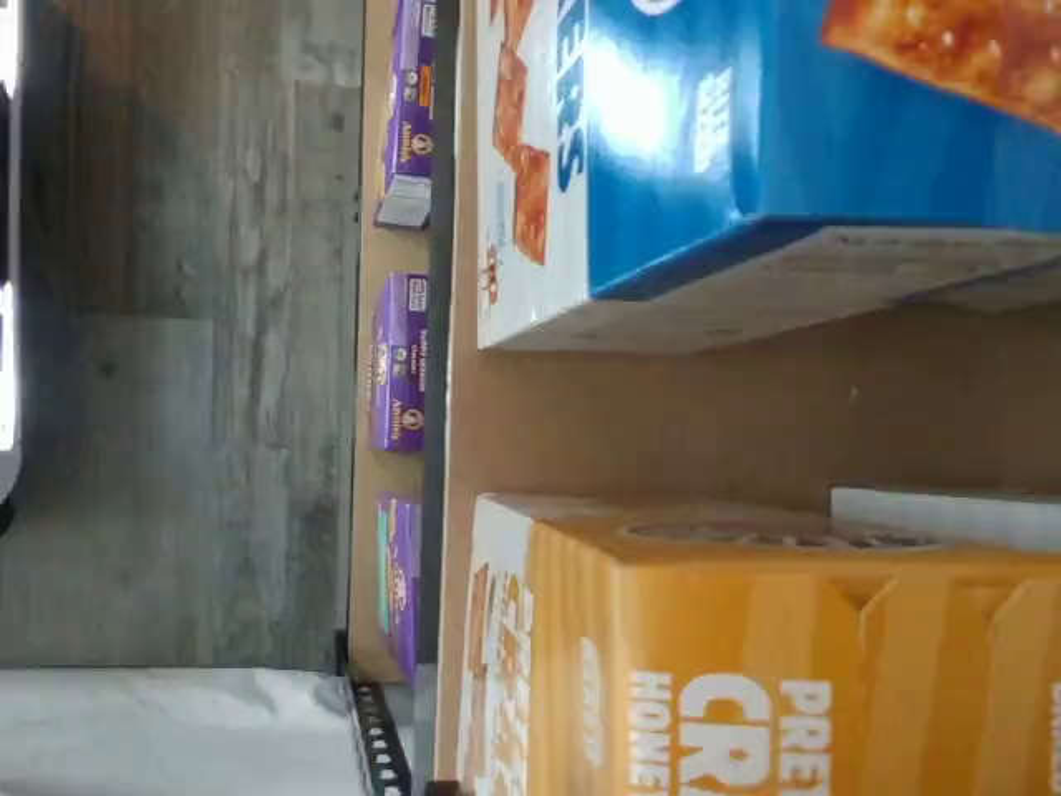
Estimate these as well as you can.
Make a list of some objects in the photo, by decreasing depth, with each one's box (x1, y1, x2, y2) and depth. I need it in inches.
- purple box: [380, 493, 421, 683], 31.6 in
- purple box: [375, 0, 436, 229], 30.4 in
- purple box: [370, 272, 428, 453], 30.2 in
- white box: [831, 488, 1061, 552], 10.2 in
- blue cracker box: [476, 0, 1061, 352], 6.4 in

